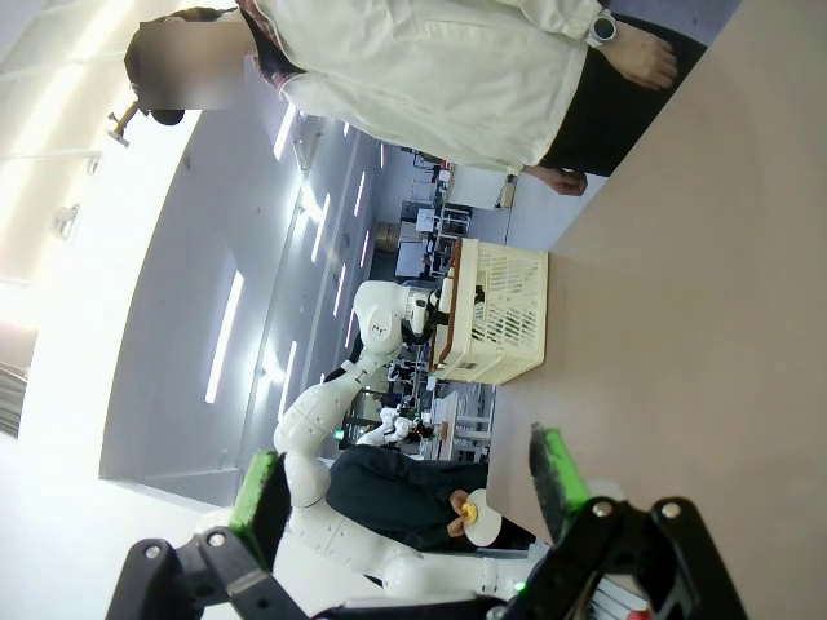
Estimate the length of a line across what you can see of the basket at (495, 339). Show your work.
True size ≈ 19.5 cm
Edge pixels: (452, 308), (544, 324)
Size in pixels = sqrt((544 - 452)^2 + (324 - 308)^2) = 93 px
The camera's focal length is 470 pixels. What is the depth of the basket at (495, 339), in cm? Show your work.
Distance = focal length * true size / size in pixels = 470 * 19.5 / 93 = 98.5 cm
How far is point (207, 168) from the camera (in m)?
2.888
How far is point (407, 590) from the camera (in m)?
0.892
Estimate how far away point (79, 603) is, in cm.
166.1
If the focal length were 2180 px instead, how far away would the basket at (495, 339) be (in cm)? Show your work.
Distance = focal length * true size / size in pixels = 2180 * 19.5 / 93 = 457.1 cm
